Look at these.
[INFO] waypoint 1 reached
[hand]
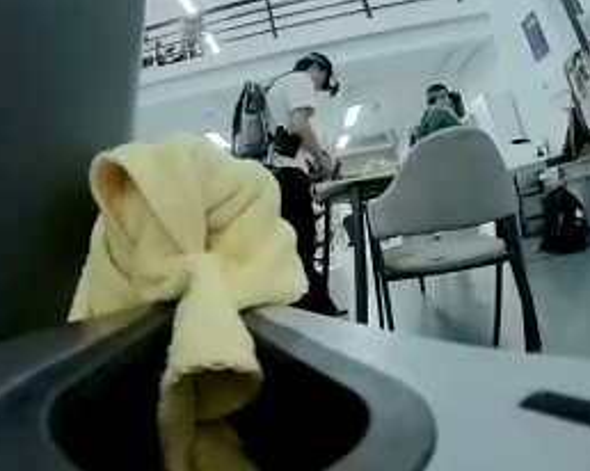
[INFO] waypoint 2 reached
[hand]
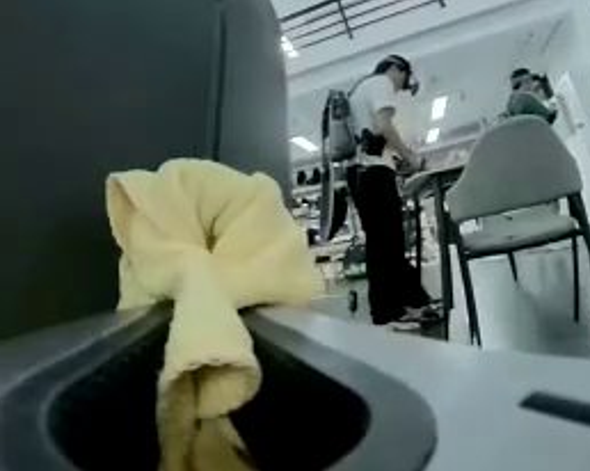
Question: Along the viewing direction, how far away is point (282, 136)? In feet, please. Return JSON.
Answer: {"estimate_ft": 1.1}

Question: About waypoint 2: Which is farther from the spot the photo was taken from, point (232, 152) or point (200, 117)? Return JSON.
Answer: {"estimate": "point (232, 152)"}

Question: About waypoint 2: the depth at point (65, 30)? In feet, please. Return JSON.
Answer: {"estimate_ft": 0.3}

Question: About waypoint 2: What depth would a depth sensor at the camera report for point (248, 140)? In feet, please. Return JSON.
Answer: {"estimate_ft": 0.9}

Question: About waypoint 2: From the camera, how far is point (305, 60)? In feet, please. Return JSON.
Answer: {"estimate_ft": 14.3}

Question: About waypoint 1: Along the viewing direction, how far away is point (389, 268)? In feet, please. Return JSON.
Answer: {"estimate_ft": 4.2}

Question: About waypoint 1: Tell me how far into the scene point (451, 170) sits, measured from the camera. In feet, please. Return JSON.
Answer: {"estimate_ft": 3.4}

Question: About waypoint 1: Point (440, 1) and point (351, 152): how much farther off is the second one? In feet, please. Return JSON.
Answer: {"estimate_ft": 17.6}

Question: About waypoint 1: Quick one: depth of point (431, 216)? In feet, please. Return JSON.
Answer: {"estimate_ft": 3.5}

